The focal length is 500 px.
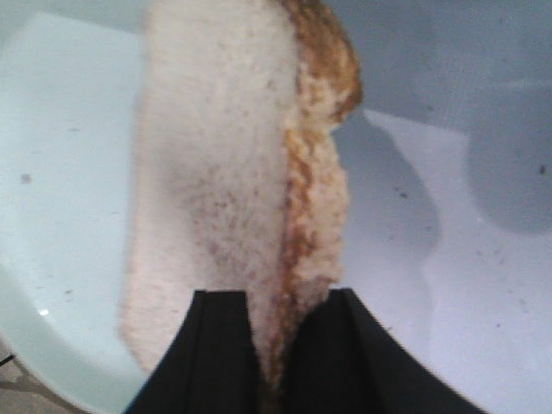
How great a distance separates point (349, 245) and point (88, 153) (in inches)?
4.57

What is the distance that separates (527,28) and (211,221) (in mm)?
99

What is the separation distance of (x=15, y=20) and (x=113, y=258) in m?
0.108

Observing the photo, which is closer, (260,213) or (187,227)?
(260,213)

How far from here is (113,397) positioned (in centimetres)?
21.2

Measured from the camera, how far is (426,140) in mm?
153

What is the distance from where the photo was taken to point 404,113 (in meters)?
0.154

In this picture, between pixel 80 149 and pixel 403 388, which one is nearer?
pixel 403 388

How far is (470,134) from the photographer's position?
0.147 metres

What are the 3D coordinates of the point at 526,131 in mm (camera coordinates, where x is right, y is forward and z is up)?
(69, 141, 21)

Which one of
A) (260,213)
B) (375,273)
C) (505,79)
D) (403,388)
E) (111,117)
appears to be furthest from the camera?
(111,117)

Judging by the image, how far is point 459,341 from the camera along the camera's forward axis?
6.30 inches

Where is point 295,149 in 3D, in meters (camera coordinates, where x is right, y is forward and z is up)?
(0.004, 0.093, 0.011)

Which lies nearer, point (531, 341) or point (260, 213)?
point (260, 213)

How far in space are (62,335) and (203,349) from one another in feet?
0.571

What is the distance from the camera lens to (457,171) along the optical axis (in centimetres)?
15.1

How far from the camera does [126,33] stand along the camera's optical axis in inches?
7.42

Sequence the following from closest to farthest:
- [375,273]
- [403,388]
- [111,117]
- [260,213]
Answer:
[403,388] → [260,213] → [375,273] → [111,117]

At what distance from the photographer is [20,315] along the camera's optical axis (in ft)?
0.774

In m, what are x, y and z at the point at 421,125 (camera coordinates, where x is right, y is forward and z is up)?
(0.044, 0.153, 0.025)

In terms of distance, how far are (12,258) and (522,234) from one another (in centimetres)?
22.0

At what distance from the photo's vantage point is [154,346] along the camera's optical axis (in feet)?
0.546

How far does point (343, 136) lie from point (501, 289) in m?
0.066
